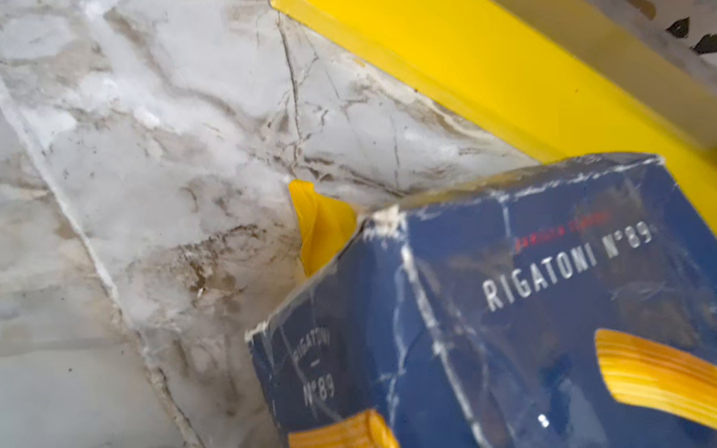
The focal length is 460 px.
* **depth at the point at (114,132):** 17.3 centimetres
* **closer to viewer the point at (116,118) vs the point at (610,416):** The point at (610,416)
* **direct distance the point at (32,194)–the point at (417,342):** 14.0 centimetres
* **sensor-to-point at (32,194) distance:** 14.5 centimetres
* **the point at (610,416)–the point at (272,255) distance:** 12.2 centimetres
